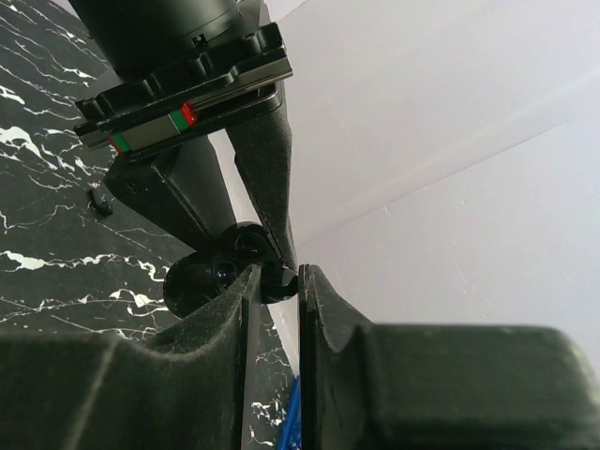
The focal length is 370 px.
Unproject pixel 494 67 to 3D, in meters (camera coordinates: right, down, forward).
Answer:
(0.290, -0.242, 0.547)

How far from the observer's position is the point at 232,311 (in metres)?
0.09

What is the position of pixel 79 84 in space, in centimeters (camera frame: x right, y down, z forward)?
(-27.1, -17.6, 44.7)

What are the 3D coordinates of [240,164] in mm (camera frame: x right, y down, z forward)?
(-22, -23, 136)

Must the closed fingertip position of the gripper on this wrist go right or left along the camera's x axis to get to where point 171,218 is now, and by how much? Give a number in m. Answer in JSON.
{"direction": "left", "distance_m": 0.044}

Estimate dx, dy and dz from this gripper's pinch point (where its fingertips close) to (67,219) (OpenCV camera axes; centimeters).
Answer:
(-21.0, -2.5, 19.1)

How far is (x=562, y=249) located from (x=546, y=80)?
242mm

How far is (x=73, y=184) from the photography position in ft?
1.20

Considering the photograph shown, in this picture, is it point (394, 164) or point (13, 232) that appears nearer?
point (13, 232)

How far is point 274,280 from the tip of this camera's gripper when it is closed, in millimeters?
24

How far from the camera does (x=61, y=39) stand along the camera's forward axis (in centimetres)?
45.7

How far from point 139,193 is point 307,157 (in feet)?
1.72

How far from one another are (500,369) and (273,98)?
0.11 m

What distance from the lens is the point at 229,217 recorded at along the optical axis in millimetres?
180

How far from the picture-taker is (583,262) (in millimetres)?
473

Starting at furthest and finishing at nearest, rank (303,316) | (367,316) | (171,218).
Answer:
(367,316)
(171,218)
(303,316)

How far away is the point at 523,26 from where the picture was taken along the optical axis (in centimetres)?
53.7

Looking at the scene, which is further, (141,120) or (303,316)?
(141,120)

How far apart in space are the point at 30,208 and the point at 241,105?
0.29 meters

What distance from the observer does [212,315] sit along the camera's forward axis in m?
0.09

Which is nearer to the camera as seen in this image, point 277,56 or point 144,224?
point 277,56

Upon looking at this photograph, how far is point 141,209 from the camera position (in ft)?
0.48

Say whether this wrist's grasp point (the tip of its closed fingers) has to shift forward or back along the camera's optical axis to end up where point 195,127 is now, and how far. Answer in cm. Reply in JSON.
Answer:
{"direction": "back", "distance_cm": 2.4}

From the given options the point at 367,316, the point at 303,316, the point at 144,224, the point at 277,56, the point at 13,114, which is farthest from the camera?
the point at 367,316

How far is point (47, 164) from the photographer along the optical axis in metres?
0.35

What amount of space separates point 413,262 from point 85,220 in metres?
0.44

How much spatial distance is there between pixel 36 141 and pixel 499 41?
619 millimetres
